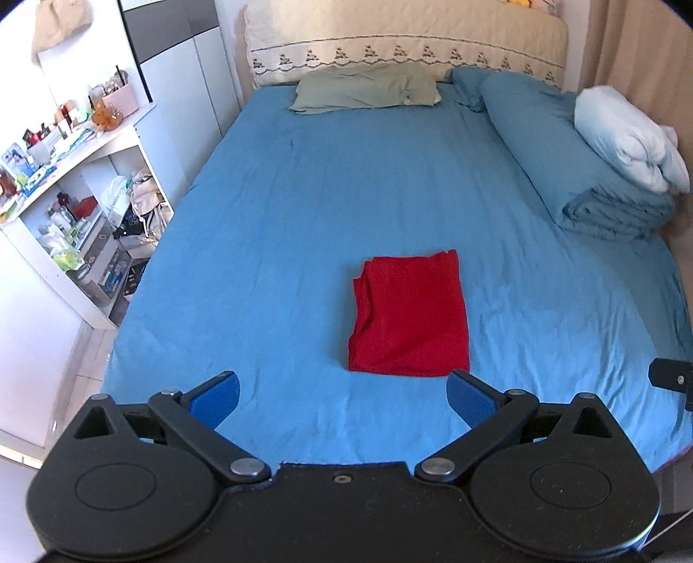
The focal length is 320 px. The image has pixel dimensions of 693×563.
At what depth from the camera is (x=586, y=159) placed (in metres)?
0.63

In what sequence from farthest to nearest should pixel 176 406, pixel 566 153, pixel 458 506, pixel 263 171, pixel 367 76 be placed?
pixel 367 76
pixel 263 171
pixel 566 153
pixel 176 406
pixel 458 506

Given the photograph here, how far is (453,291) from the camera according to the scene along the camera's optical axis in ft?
2.08

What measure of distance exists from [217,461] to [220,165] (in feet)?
3.68

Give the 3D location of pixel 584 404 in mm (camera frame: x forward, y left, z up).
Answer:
(76, -76, -32)

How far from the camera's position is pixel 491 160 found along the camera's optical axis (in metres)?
0.92

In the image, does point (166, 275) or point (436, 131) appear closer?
point (166, 275)

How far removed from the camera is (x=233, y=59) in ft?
4.39

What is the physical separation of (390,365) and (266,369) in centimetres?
22.9

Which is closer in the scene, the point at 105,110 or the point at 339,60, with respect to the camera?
the point at 105,110

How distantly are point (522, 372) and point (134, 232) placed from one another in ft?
4.54

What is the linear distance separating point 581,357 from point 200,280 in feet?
2.86

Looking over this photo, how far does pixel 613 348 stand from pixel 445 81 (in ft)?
4.90

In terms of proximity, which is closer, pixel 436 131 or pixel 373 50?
pixel 436 131

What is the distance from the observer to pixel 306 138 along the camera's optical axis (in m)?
1.06

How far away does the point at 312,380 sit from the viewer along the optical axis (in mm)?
559

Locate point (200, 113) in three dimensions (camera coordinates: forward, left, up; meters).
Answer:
(1.183, 0.676, 0.885)

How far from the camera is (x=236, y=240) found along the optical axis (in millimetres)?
774

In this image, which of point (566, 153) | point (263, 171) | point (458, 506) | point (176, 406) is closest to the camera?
point (458, 506)

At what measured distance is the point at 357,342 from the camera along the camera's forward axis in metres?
0.59

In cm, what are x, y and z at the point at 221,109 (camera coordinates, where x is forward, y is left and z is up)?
(136.6, 65.7, 102.0)

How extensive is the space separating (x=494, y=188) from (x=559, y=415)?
36.44 inches

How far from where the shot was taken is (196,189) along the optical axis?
90.3 centimetres
